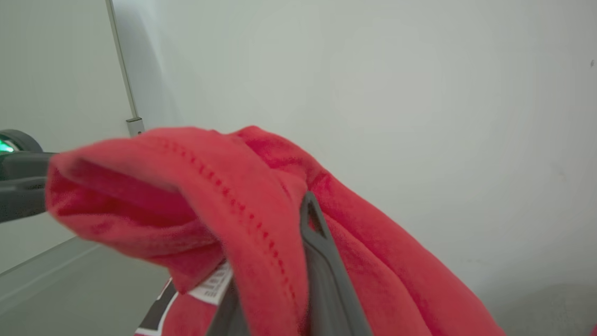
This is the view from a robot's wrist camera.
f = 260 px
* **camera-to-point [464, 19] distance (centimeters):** 39.8
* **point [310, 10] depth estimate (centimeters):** 53.7
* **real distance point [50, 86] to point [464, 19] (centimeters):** 77.6
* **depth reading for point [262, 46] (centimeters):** 63.7
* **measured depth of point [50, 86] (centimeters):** 50.6
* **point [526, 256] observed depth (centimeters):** 45.1
